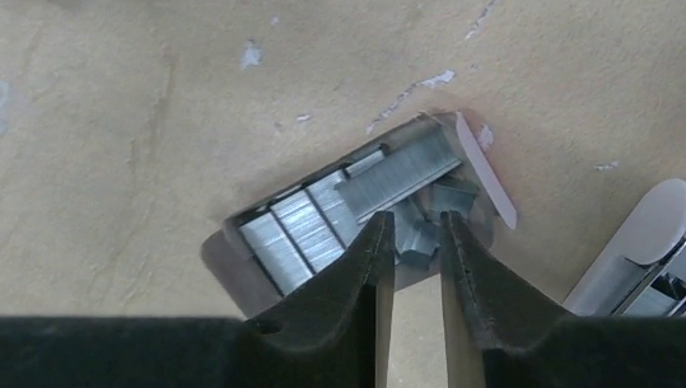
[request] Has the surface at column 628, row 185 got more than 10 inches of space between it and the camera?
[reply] no
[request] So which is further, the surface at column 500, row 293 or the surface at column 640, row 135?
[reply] It's the surface at column 640, row 135.
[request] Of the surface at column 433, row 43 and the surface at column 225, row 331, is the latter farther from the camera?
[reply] no
